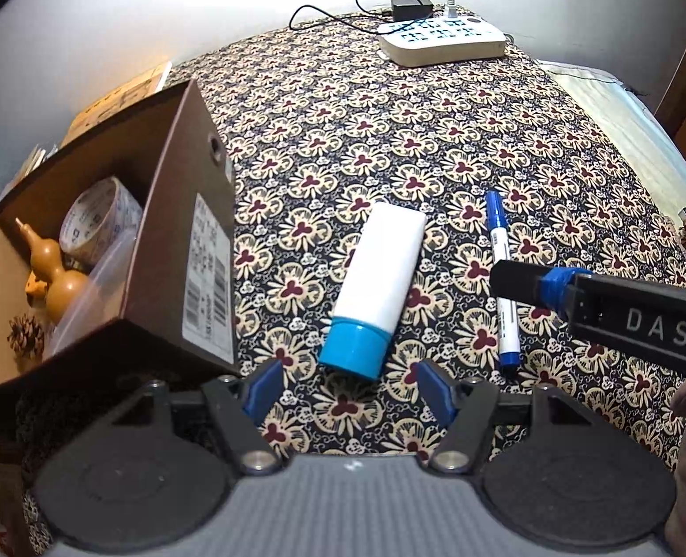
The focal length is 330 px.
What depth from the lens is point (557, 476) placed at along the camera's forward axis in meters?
0.04

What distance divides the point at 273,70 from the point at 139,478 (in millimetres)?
473

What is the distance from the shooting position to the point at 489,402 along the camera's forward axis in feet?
0.27

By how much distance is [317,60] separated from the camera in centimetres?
37.4

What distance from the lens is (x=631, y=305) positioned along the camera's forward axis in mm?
63

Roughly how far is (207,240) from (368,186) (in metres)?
0.14

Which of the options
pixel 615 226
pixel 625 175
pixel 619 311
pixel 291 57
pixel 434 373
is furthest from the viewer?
pixel 291 57

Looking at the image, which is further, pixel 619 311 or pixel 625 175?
pixel 625 175

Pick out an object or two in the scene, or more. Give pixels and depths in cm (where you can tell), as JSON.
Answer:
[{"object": "tape roll", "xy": [98, 220]}, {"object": "gourd", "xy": [55, 278]}, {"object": "blue marker", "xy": [507, 326], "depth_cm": 18.6}, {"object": "blue cap", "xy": [356, 348], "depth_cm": 18.5}, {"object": "white power strip", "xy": [443, 38], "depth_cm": 31.6}, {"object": "pine cone", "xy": [27, 339]}]

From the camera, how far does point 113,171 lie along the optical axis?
0.24m

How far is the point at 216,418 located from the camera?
7.6 cm

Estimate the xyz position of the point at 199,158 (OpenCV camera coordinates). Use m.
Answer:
(-0.100, -0.083, 0.202)

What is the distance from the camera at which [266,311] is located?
22.7cm

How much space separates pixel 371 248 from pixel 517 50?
42.5 cm

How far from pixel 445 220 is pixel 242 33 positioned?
1.729ft

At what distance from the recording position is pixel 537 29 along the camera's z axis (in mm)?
490

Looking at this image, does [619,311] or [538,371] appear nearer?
[619,311]

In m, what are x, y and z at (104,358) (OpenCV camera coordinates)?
(-0.115, 0.037, 0.124)
